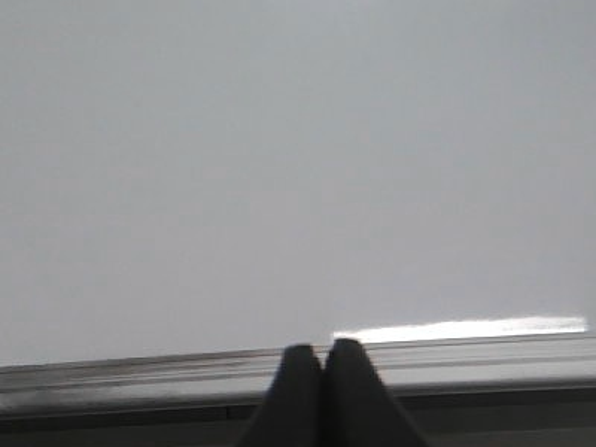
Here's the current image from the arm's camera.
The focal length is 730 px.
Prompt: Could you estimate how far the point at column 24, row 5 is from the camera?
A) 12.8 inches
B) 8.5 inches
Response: A) 12.8 inches

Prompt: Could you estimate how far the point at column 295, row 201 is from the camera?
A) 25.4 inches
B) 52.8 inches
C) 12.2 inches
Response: C) 12.2 inches

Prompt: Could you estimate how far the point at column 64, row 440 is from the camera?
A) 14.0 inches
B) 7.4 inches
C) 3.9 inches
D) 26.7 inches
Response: A) 14.0 inches

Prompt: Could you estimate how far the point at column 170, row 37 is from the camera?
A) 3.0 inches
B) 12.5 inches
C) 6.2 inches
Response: B) 12.5 inches

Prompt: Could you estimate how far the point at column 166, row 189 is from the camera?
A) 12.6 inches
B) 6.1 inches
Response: A) 12.6 inches

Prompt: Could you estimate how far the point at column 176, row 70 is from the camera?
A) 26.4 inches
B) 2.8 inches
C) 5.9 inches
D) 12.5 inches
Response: D) 12.5 inches

